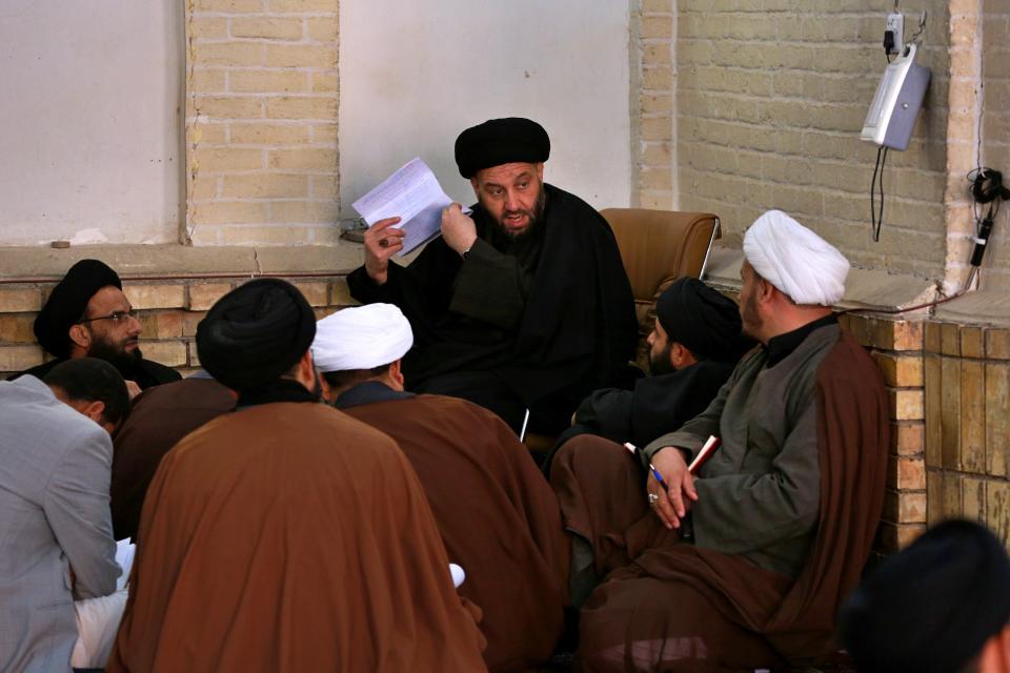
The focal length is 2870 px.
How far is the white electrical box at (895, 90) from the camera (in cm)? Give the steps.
Opposite edges: (916, 45), (882, 146)
Physical size ~ 33.7 cm
Size in the image = sqrt((916 - 882)**2 + (146 - 45)**2) = 107 px
Depth = focal length * physical size / size in the image = 2870 * 33.7 / 107 = 903.9 cm
